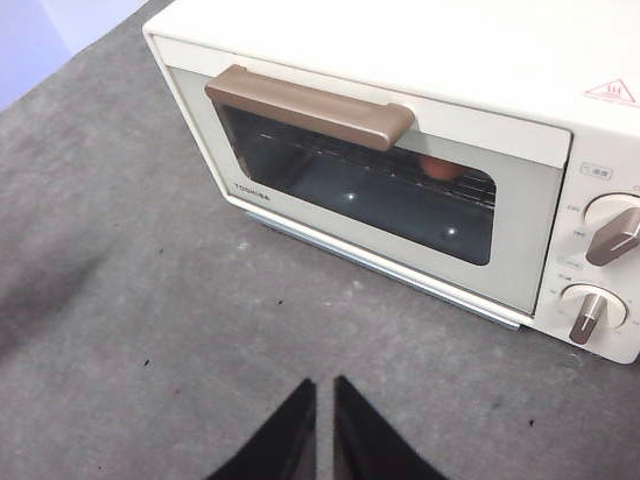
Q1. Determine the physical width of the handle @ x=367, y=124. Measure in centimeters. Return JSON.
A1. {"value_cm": 2.5}

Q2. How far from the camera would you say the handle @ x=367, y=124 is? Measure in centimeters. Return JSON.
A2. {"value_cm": 28.2}

